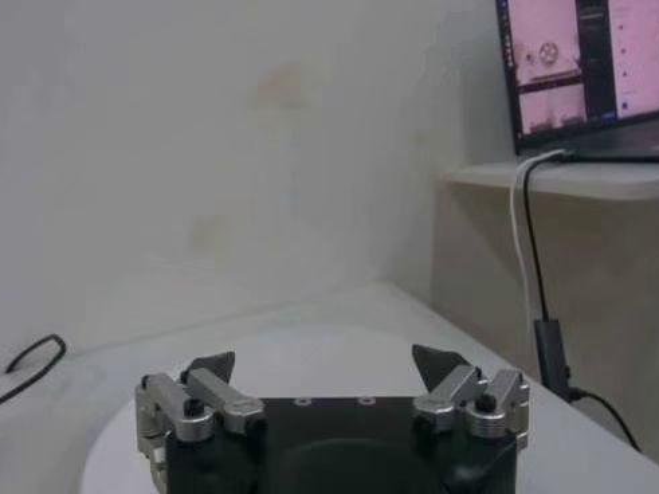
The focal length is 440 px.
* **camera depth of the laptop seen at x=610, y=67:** 69.6 centimeters
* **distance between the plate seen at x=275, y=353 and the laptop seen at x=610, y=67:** 65.6 centimeters
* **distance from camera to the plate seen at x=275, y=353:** 50.8 centimeters
